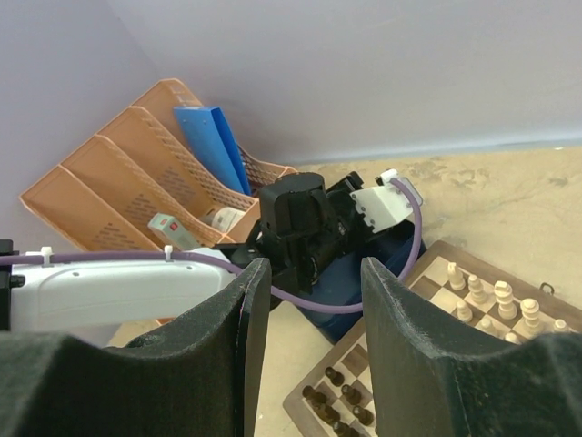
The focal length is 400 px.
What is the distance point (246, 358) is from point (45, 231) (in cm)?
75.2

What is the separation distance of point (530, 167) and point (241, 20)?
1.714 feet

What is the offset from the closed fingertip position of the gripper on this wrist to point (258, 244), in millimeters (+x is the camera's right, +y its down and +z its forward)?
(-45, 12, 303)

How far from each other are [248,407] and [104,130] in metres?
0.740

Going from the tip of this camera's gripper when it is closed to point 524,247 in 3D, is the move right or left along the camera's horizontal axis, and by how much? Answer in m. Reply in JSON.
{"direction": "right", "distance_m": 0.280}

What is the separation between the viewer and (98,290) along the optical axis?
338 mm

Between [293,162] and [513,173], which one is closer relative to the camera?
[513,173]

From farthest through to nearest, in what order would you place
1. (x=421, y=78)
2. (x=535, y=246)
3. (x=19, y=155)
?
(x=19, y=155)
(x=421, y=78)
(x=535, y=246)

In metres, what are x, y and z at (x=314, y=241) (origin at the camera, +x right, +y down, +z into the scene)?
(0.027, 0.026, 0.449)

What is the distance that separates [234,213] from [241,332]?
703mm

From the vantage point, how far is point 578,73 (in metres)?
0.491

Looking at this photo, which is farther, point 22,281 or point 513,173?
point 513,173

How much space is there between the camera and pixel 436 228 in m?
0.555

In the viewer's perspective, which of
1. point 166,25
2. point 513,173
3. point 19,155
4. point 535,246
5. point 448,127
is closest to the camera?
point 535,246

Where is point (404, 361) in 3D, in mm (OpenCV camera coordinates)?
(21, 27, 73)

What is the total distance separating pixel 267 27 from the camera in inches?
26.34

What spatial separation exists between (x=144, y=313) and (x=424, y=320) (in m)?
0.330

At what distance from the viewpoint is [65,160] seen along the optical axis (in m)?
0.710

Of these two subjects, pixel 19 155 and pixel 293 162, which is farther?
pixel 293 162

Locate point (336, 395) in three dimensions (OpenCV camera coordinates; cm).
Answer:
(5.2, 19.9, 43.6)

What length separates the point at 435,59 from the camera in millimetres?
572

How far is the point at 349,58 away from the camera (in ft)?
2.098

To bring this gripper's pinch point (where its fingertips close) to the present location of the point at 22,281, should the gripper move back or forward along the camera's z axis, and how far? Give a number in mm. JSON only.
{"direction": "forward", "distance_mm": 156}

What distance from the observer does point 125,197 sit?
2.506 ft

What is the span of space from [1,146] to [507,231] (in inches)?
30.83

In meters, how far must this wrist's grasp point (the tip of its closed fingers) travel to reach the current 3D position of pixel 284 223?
0.273

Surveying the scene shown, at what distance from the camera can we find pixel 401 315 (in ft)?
0.287
